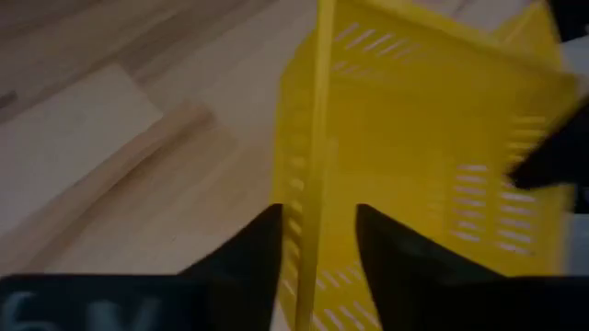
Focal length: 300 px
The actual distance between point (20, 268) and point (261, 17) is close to 0.22 m.
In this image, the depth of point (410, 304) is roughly 0.07 m.
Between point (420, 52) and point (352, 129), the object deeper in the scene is point (352, 129).
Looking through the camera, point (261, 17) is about 0.23 m away.
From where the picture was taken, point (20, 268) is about 0.16 m away.
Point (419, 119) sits 0.19 m from the camera.
